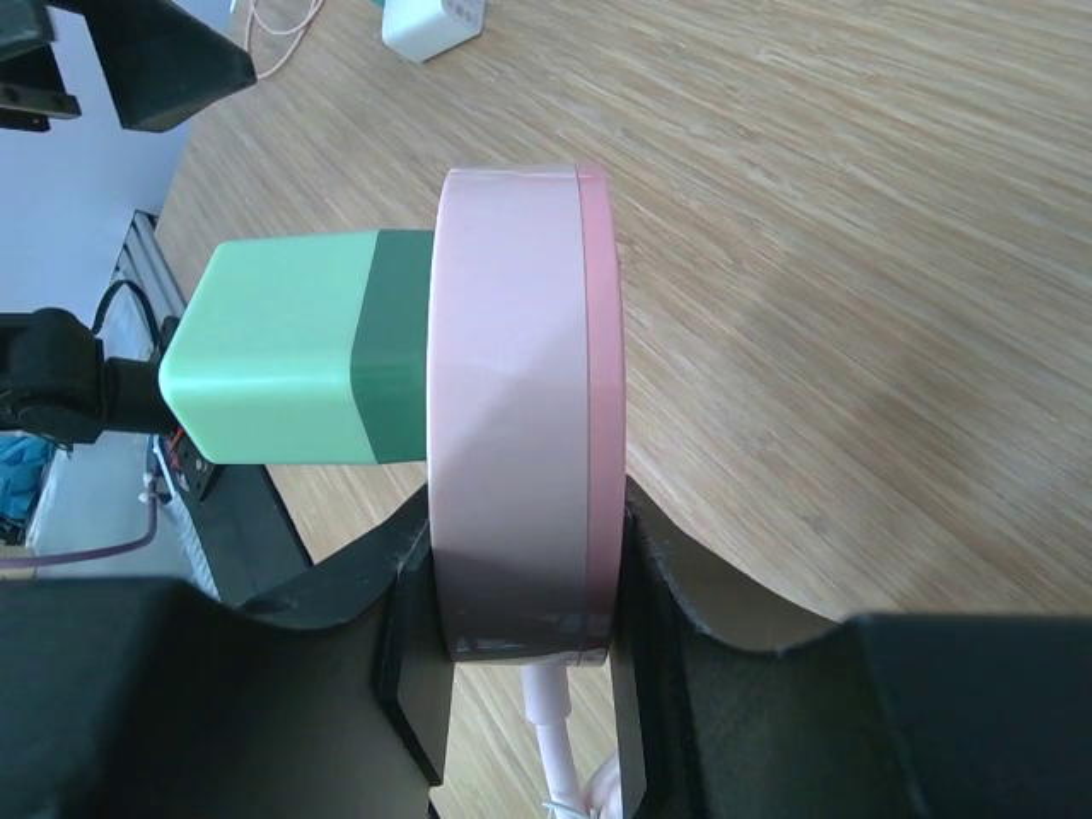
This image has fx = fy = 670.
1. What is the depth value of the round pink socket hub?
Roughly 0.092 meters from the viewpoint.
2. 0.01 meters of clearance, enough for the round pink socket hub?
no
